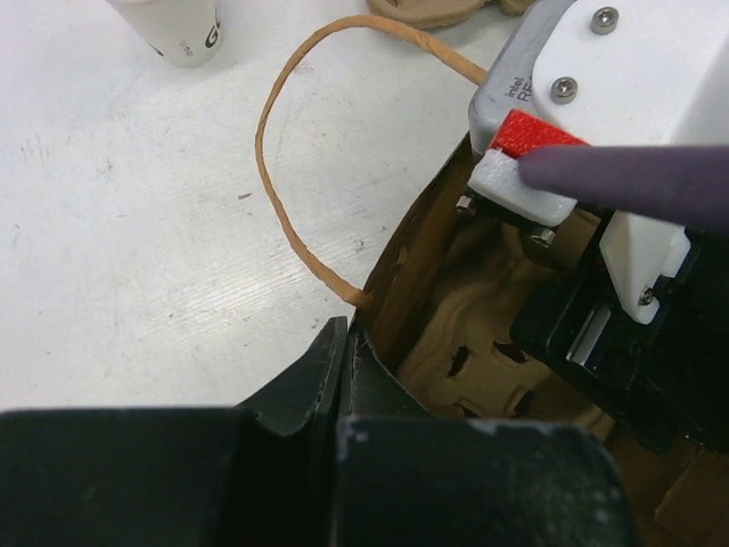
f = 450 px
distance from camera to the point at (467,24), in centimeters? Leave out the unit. 41.8
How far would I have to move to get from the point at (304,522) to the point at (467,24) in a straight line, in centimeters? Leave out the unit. 45.8
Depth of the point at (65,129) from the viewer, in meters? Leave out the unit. 0.400
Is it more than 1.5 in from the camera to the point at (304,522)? yes
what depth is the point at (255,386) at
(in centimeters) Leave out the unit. 39.1
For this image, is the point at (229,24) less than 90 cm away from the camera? yes
